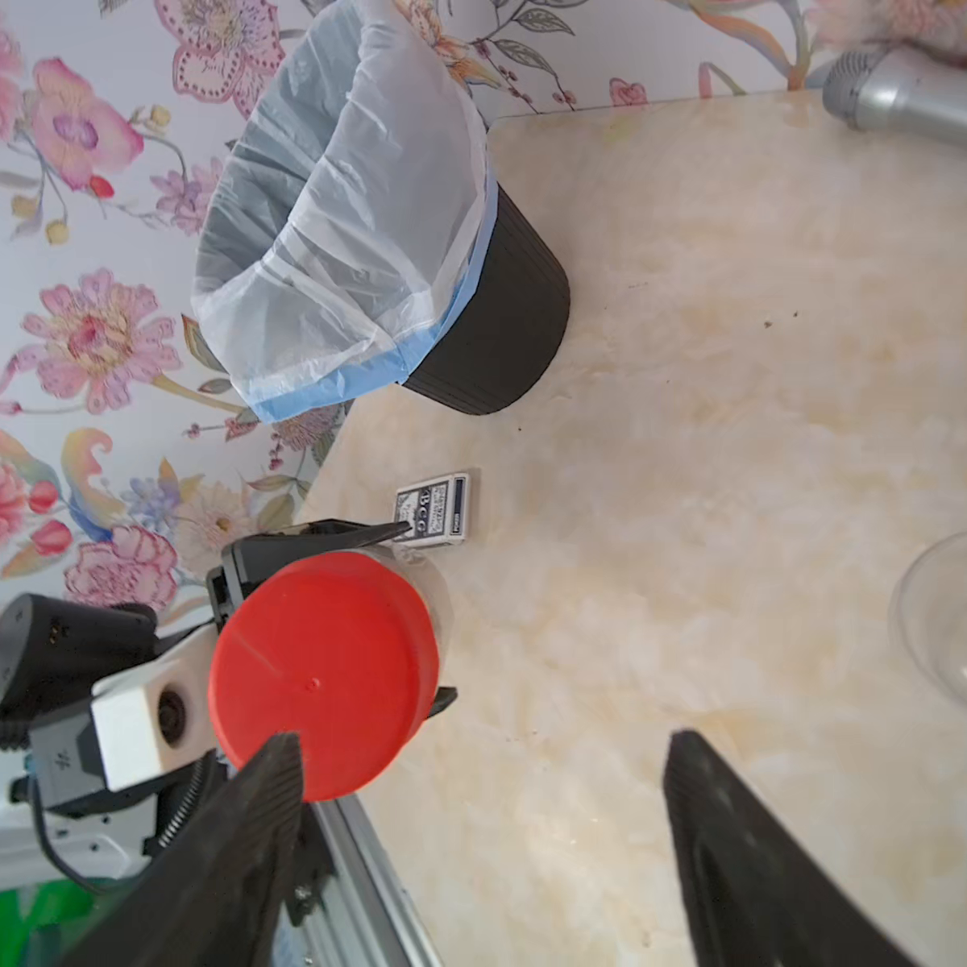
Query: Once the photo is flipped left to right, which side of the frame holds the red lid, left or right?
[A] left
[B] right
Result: [B] right
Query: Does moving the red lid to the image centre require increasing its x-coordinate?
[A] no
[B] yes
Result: [B] yes
